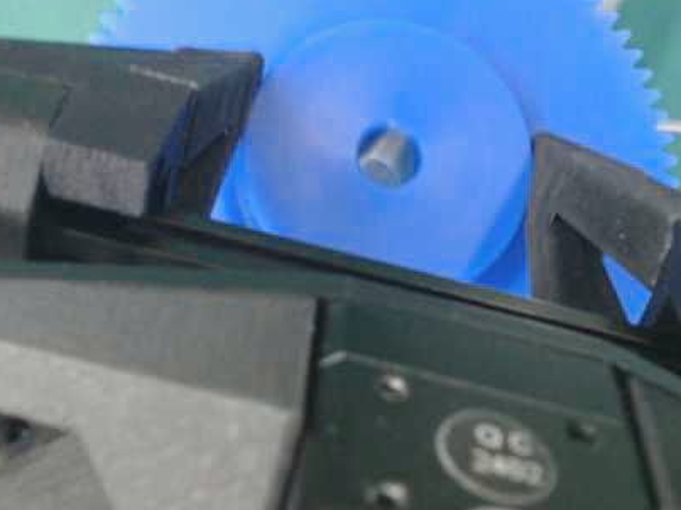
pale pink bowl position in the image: not in this picture
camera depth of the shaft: 17.8 cm
